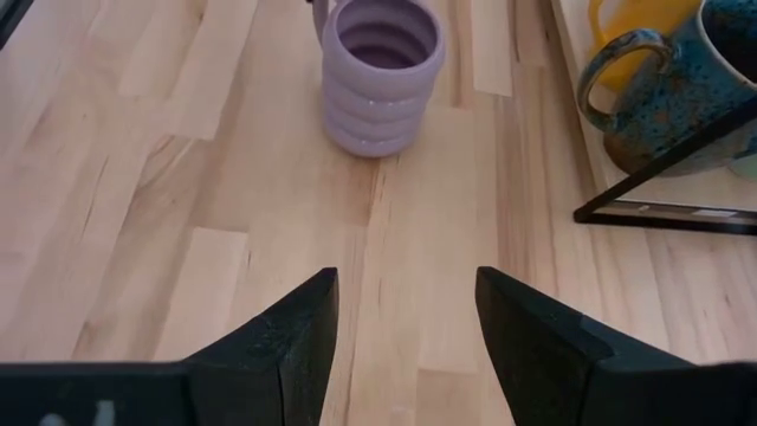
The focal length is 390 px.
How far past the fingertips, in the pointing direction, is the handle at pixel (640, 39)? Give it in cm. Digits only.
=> 15.9
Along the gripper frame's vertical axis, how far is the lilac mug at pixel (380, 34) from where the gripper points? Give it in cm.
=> up: 8.2
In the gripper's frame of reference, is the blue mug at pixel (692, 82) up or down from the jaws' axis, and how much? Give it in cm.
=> up: 5.0
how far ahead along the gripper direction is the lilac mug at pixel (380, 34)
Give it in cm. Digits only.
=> 22.2
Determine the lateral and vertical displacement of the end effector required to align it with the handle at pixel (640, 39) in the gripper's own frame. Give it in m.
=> right: 0.150, up: 0.075
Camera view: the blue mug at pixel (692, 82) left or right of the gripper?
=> right
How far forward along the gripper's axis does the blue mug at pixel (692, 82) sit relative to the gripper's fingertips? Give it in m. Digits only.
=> 0.148
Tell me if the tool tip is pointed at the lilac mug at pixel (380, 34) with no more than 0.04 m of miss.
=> No
